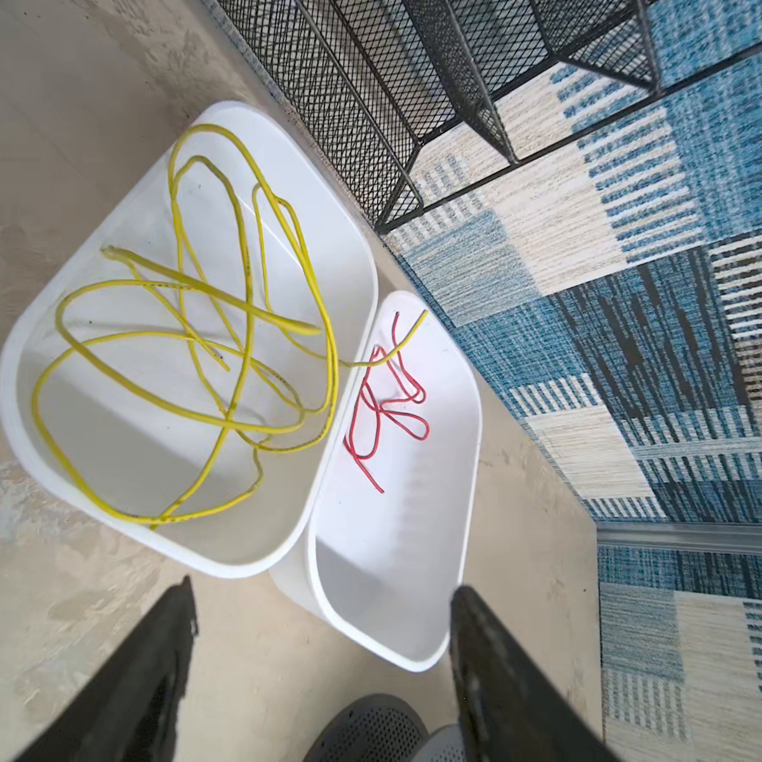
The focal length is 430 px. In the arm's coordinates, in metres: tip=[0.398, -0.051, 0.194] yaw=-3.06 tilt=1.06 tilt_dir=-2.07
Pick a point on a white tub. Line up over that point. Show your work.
White tub: at (8, 402)
Spot straight below the gripper: (66, 572)
Gap right in the picture: about -0.049 m
Gap up in the picture: about 0.057 m
Picture right, in the arm's axes = (cos(yaw), sin(yaw)) = (cos(-3.06), sin(-3.06)) = (-0.997, -0.082)
Picture up, in the arm's axes = (-sin(yaw), cos(yaw)) = (0.082, -0.997)
Move = gap right * picture right + gap up * picture up = -0.049 * (-0.997, -0.082) + 0.057 * (0.082, -0.997) = (0.054, -0.053) m
Target = tip + move = (0.398, -0.051) + (0.054, -0.053) = (0.452, -0.104) m
Distance to move = sqrt(0.054^2 + (-0.053)^2) = 0.076 m
Lined up to begin with (within 0.02 m)? 0.076 >= 0.02, so no
